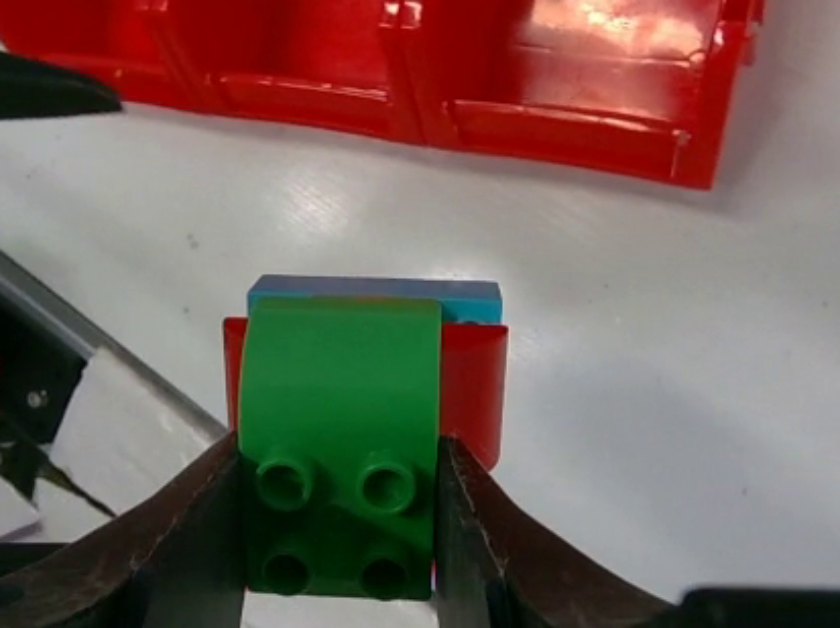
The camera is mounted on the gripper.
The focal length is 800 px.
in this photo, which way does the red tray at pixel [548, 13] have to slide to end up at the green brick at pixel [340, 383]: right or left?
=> Left
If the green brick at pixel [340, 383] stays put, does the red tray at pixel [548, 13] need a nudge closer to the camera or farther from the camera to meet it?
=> Closer
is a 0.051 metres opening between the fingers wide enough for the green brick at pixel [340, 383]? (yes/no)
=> Yes
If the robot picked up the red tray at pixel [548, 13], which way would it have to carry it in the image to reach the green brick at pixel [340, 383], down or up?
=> Down
